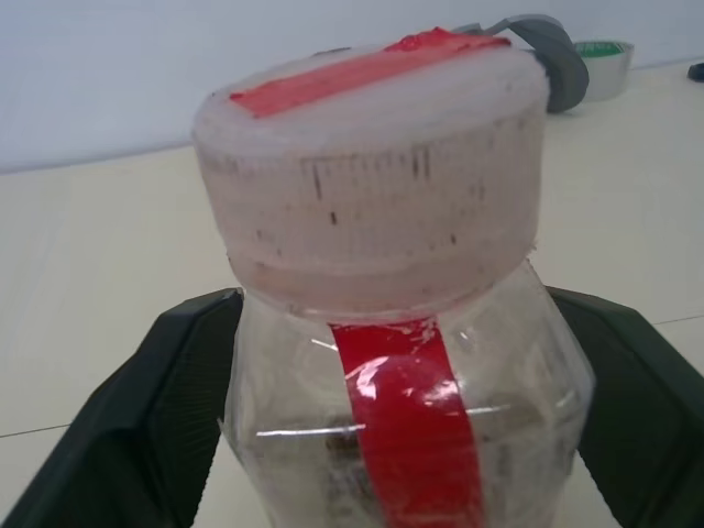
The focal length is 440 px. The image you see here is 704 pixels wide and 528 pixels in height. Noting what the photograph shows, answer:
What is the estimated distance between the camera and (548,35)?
39.0 cm

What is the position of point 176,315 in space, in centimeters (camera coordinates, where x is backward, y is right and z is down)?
(-7.4, -3.0, 0.8)

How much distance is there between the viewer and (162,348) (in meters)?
0.067

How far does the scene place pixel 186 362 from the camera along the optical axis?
0.067 metres

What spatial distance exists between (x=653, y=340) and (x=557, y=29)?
42.4 cm

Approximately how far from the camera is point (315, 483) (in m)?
0.074

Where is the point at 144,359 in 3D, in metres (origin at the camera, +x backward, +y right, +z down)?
(-0.065, -0.032, 0.014)

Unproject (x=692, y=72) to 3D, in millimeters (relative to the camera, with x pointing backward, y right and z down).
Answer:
(-467, 374, -216)

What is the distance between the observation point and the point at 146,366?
0.064 m

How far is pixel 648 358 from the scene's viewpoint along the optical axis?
0.065 m

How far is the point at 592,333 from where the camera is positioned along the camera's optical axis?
0.074 meters

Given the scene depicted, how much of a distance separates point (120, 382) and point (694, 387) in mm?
82

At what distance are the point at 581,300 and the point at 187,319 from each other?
0.071 meters

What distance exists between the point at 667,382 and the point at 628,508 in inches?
0.91

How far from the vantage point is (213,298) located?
81mm

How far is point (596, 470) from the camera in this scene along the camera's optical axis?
0.074 meters
